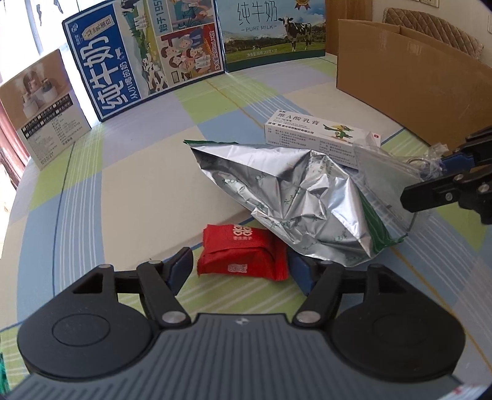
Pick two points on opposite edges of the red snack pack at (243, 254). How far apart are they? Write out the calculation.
Physical size ≈ 3.4 cm
Edge pixels: (242, 275), (245, 226)
Size in the image = √((245 − 242)² + (275 − 226)²) = 49 px
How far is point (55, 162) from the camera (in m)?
0.306
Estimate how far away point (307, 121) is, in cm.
23.5
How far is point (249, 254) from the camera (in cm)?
14.4
